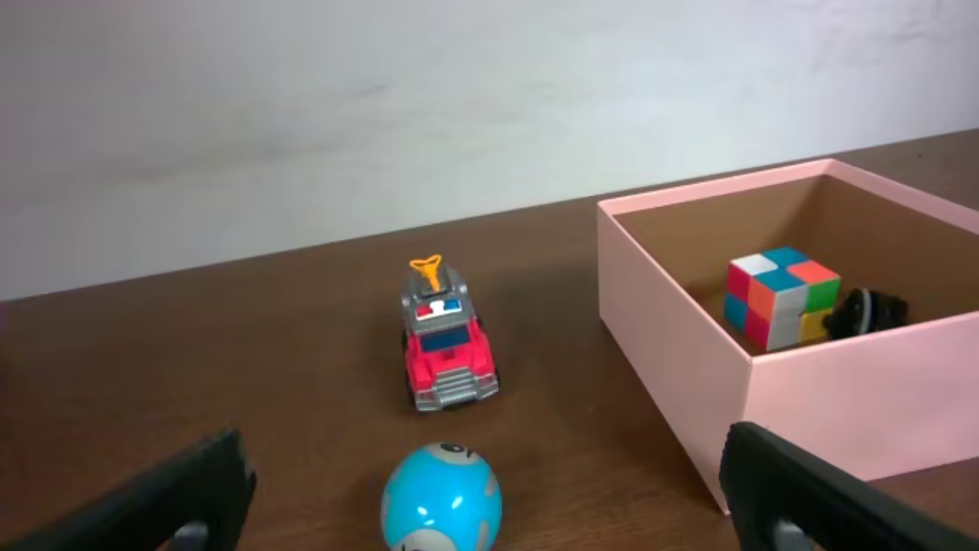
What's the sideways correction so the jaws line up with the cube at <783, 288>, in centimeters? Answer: Right: 20 cm.
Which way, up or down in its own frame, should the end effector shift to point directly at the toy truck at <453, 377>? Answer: Down.
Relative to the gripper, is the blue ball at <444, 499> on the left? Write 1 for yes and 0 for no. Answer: 1
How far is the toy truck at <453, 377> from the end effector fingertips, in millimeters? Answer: About 235 mm.
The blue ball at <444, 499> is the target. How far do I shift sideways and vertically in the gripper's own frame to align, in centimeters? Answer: Left: 2 cm, down: 12 cm.
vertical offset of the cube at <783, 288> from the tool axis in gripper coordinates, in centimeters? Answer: Down: 8 cm.
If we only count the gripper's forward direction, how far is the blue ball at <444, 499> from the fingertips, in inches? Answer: About 3 in.
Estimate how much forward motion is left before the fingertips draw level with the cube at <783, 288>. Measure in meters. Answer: About 0.22 m.
